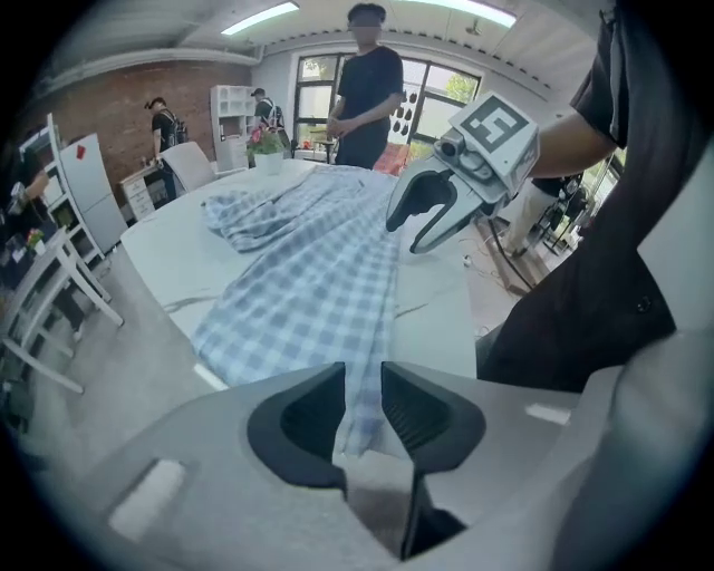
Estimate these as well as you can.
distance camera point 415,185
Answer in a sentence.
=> Point 415,185 has a depth from the camera of 19.1cm.
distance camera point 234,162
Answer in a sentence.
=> Point 234,162 has a depth from the camera of 248.1cm.
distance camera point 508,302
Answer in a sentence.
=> Point 508,302 has a depth from the camera of 130.8cm.
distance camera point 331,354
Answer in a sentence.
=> Point 331,354 has a depth from the camera of 12.8cm.
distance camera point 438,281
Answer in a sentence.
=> Point 438,281 has a depth from the camera of 21.1cm.
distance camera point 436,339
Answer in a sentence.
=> Point 436,339 has a depth from the camera of 15.2cm.
